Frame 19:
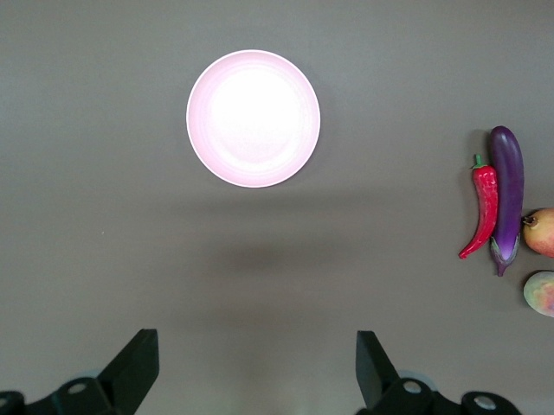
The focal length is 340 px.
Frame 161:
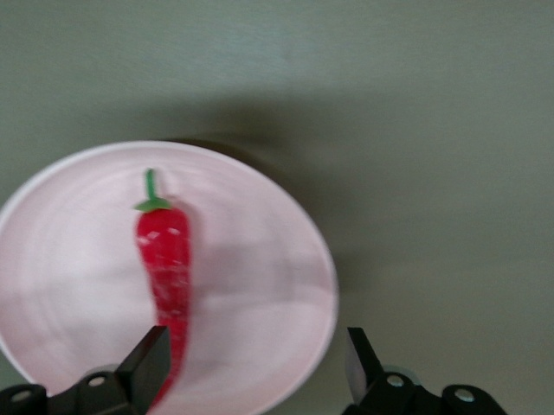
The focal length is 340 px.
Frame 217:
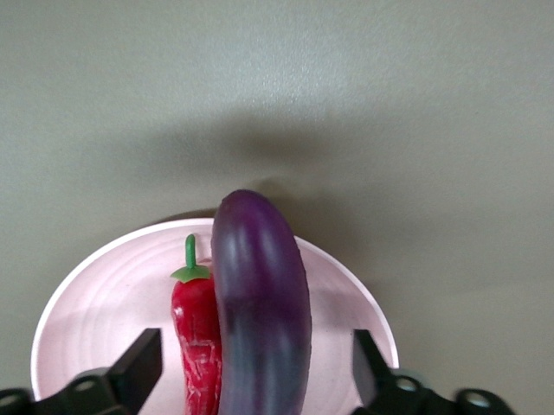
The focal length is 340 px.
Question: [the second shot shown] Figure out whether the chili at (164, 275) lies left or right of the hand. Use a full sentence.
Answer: To bring the tool in line with the chili at (164, 275), nudge it left.

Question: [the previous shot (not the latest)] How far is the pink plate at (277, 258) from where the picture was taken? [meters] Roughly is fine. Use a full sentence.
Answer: The scene depth at the pink plate at (277, 258) is 0.20 metres.

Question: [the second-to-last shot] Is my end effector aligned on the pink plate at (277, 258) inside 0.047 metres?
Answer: Yes.

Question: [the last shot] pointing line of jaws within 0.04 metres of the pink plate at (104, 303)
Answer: No.

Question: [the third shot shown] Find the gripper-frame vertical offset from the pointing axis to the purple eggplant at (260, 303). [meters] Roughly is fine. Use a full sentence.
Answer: Relative to where the jaws point in the wrist view, the purple eggplant at (260, 303) is 0.03 metres up.

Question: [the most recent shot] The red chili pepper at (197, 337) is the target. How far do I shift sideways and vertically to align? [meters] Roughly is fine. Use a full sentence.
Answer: Depth aside, aligning with the red chili pepper at (197, 337) needs a move of 0.03 metres to the left and 0.00 metres up.

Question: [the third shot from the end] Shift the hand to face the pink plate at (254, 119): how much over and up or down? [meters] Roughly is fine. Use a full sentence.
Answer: Getting the TCP in line with the pink plate at (254, 119) takes 0.03 metres to the left and 0.17 metres up.

